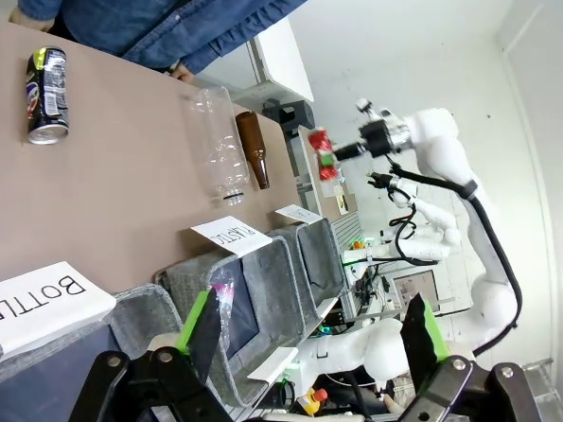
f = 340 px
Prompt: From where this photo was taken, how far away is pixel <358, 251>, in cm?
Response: 228.6 cm

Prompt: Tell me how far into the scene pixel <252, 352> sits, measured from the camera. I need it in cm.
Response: 62.3 cm

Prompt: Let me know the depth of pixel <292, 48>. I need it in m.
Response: 1.680 m

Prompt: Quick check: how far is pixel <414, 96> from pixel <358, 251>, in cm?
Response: 192.1 cm

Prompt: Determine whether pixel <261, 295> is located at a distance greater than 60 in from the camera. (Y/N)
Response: N

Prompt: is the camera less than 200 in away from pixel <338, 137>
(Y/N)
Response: Y

